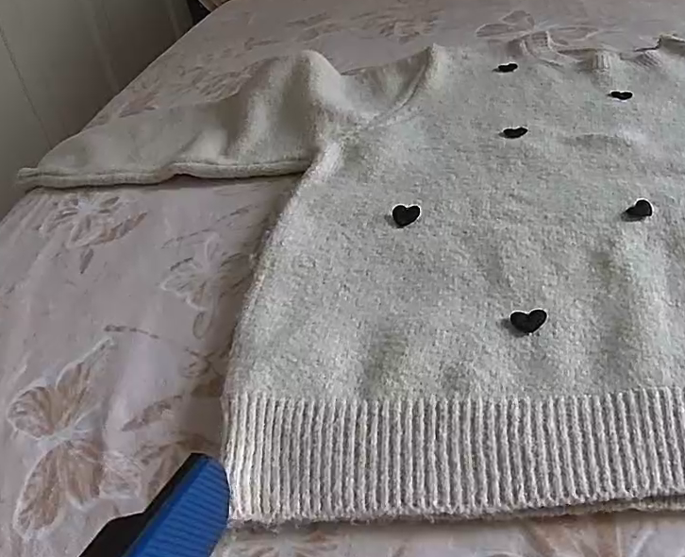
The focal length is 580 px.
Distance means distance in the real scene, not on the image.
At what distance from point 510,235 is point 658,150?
0.523 ft

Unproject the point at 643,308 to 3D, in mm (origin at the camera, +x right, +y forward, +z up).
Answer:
(165, 289, -17)

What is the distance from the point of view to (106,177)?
544 millimetres

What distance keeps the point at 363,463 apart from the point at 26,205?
50.1 cm

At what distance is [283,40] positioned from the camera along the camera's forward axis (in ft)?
2.501

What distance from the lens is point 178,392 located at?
0.335 metres

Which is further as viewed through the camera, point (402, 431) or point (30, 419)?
point (30, 419)

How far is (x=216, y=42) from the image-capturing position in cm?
81.8

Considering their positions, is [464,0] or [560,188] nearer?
[560,188]

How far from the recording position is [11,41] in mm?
1137

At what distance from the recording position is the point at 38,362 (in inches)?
15.01

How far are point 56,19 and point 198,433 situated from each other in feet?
4.546

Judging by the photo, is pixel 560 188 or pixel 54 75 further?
pixel 54 75

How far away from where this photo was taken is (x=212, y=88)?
26.63 inches

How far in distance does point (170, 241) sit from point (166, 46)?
5.057ft

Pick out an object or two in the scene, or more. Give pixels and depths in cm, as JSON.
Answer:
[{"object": "cream knitted sweater", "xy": [606, 274], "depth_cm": 31.6}]

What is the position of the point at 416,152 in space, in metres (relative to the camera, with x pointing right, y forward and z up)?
(0.058, 0.459, 0.102)

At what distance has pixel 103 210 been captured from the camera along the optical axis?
0.515m
